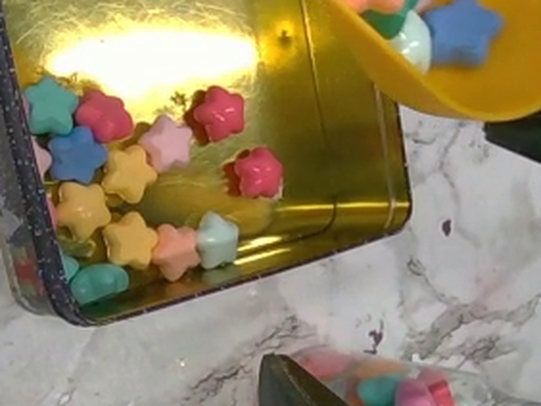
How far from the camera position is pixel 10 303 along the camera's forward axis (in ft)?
0.938

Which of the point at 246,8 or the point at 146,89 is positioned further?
the point at 246,8

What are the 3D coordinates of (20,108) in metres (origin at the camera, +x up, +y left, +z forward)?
(0.031, 0.081, 0.239)

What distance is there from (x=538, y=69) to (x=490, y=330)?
261 mm

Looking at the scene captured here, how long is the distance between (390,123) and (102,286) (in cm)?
14.5

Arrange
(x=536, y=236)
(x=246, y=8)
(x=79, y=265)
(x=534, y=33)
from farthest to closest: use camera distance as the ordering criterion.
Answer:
(x=536, y=236), (x=246, y=8), (x=79, y=265), (x=534, y=33)

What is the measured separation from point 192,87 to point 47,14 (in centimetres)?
7.2

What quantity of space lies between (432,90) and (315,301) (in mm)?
189

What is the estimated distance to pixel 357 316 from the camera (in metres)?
0.400

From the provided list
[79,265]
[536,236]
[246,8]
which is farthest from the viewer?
[536,236]

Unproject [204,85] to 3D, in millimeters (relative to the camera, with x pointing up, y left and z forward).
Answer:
(52, 30, 341)

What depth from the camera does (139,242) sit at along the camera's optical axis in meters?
0.300

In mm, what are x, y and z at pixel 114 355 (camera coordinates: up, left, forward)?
(-65, 67, 313)

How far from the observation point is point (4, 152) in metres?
0.253

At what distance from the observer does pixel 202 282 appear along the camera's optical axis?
0.971 feet

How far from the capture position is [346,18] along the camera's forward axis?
19.2 cm

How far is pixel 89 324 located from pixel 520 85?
0.155m

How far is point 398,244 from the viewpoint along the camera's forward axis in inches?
16.48

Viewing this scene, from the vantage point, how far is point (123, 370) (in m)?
0.315

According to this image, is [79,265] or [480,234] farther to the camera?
[480,234]

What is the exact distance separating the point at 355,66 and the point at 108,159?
0.122m

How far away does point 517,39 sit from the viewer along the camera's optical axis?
0.788 ft

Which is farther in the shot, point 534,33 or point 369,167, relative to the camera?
point 369,167
